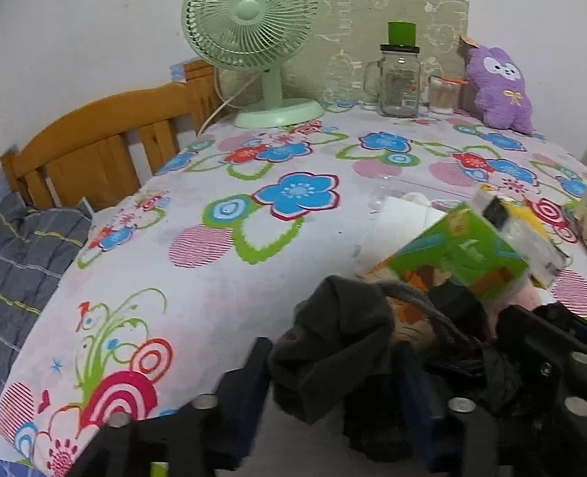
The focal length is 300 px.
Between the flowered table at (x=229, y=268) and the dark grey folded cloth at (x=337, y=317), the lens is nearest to the dark grey folded cloth.
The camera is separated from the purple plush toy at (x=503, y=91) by 42.9 cm.
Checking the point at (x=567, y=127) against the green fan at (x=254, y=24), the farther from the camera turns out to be the point at (x=567, y=127).
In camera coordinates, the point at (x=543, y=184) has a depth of 26.9 cm.
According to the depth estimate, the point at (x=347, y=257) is 20.2 cm from the camera.
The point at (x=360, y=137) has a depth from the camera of 40.4 cm.
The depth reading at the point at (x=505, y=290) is 10.4 cm.
